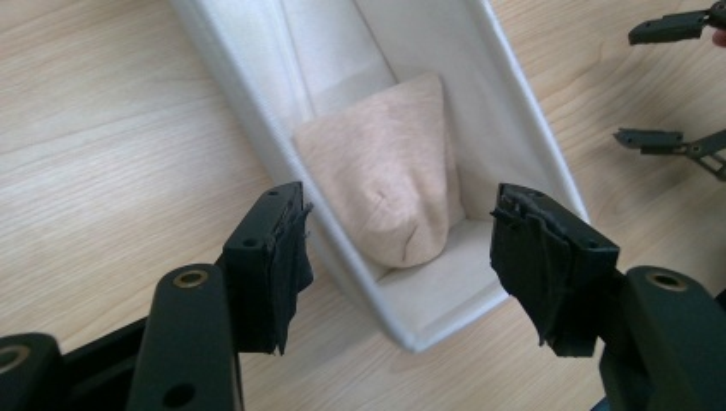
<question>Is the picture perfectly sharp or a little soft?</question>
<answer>A little soft</answer>
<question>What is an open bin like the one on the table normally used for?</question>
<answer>It is used for storing and organising small items.</answer>
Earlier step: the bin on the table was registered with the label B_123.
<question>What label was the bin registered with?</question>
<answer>B_123</answer>
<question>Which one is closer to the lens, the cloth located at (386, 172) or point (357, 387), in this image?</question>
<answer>the cloth located at (386, 172)</answer>
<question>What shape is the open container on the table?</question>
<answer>Rectangular</answer>
